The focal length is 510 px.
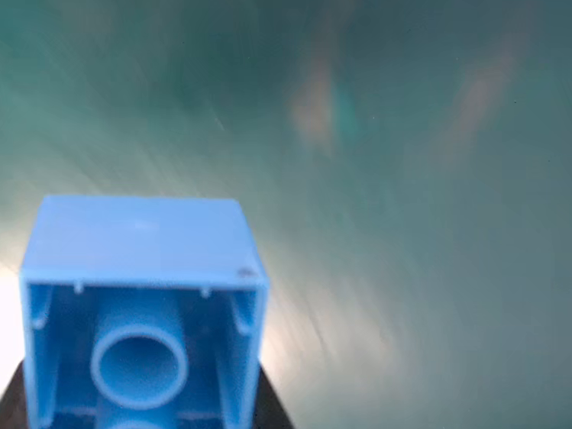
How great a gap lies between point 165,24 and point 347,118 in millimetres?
64

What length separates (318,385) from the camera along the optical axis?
0.204 metres

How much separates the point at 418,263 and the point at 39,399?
0.482 ft

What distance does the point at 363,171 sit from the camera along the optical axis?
0.602 feet

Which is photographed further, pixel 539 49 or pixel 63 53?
pixel 539 49

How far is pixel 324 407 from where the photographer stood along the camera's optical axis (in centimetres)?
20.6

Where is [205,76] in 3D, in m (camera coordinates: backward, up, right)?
(-0.166, 0.042, -0.025)

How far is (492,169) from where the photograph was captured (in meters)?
0.189

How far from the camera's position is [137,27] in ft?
0.515

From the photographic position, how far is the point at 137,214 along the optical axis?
77mm

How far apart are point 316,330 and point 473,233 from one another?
0.057 meters

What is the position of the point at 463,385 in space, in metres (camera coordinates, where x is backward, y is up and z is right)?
(-0.210, -0.049, 0.052)

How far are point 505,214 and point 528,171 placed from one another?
0.046 ft

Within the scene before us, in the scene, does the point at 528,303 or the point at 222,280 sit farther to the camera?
the point at 528,303

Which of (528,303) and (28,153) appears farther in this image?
(528,303)

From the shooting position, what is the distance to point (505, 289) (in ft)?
0.662

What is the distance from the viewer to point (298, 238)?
18.7 centimetres

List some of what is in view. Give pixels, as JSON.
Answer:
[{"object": "light blue brick", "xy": [140, 270]}]
